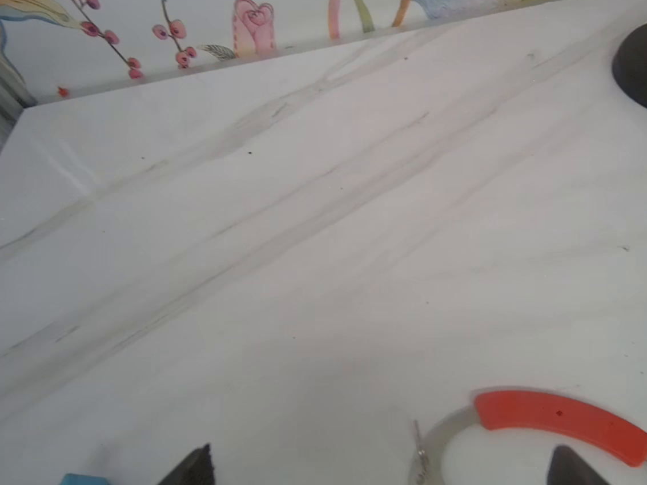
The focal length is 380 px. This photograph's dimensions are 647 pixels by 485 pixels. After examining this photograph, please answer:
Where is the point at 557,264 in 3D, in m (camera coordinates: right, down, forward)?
(0.148, 0.013, 0.224)

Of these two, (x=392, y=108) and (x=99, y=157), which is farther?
(x=99, y=157)

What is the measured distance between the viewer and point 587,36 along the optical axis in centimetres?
33.5

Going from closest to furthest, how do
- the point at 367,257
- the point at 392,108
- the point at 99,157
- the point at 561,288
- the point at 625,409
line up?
the point at 625,409, the point at 561,288, the point at 367,257, the point at 392,108, the point at 99,157

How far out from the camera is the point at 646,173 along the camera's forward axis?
243 mm

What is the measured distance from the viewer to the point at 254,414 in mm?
223

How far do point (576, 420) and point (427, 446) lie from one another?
7.7cm

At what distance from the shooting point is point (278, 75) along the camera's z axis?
400mm

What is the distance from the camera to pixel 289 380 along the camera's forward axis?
228 mm

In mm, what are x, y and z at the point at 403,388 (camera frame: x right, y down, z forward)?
(45, 76, 208)

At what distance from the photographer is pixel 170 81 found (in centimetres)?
43.0

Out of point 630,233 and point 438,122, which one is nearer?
point 630,233

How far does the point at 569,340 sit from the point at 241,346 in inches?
7.65

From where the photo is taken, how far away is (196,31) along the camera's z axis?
0.449 metres

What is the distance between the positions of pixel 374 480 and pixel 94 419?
167 mm

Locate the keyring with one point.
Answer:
(561, 423)

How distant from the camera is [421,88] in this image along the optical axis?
34.4 centimetres

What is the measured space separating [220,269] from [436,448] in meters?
0.179
